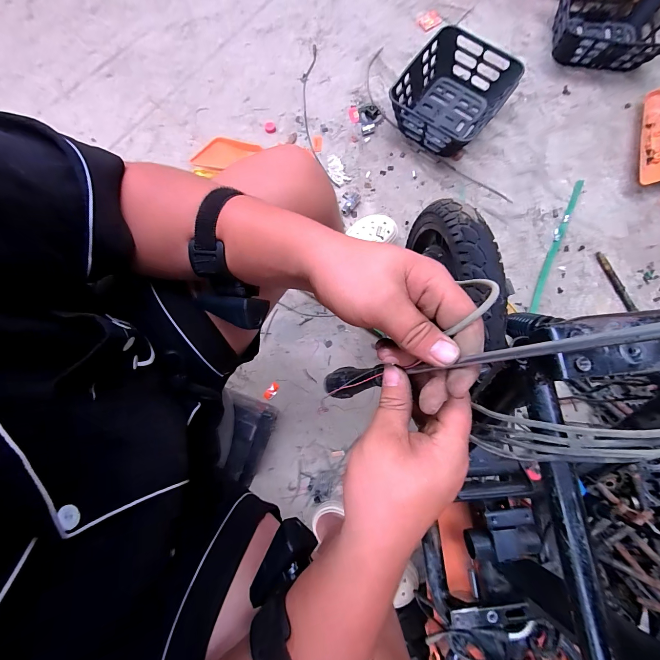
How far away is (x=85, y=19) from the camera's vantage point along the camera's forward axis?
995mm

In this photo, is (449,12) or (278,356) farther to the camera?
(449,12)

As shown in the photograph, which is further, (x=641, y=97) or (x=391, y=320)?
(x=641, y=97)

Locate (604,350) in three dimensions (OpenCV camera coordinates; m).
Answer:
(0.167, 0.013, 0.187)

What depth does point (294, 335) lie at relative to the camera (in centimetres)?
84.4

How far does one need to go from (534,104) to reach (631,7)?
530 mm

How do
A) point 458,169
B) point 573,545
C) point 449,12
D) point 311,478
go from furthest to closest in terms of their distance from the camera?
point 449,12, point 458,169, point 311,478, point 573,545

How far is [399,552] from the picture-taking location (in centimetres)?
19.3

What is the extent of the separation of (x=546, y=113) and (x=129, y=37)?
137.7cm

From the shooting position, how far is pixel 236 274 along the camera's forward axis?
0.26 metres

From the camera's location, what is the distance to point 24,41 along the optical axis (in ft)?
3.37

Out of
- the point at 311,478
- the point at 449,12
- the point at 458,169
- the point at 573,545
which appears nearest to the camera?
the point at 573,545

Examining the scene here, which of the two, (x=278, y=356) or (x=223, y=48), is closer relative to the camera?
(x=278, y=356)

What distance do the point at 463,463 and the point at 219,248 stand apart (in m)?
0.24

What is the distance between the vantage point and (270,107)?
0.98m

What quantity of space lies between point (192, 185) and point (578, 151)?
122.1 cm

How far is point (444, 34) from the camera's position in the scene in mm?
908

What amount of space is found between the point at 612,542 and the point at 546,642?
1.245 ft

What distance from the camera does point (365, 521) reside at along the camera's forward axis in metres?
0.19

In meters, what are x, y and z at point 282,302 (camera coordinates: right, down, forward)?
(-0.133, -0.076, 0.859)

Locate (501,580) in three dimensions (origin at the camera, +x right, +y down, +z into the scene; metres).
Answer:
(0.274, 0.400, 0.491)

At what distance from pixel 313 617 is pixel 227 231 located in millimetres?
279

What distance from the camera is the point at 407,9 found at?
1.09m
